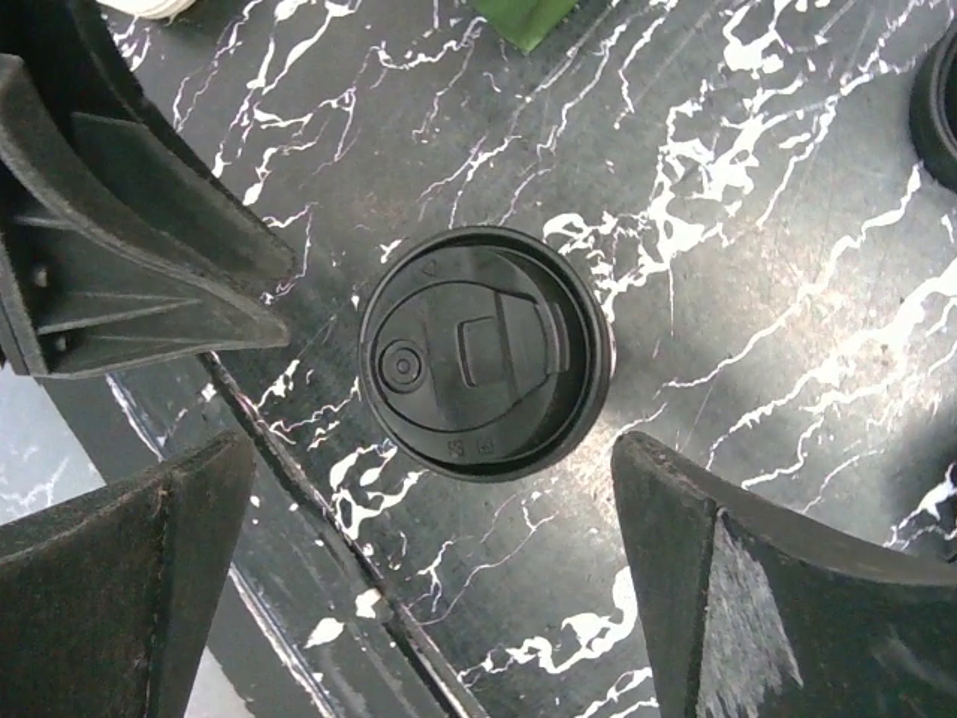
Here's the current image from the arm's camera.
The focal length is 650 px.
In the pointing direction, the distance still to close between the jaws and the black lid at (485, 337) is 6 centimetres.
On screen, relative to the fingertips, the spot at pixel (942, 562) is lower.
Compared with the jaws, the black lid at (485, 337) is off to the right.
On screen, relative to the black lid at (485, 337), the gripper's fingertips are lower.
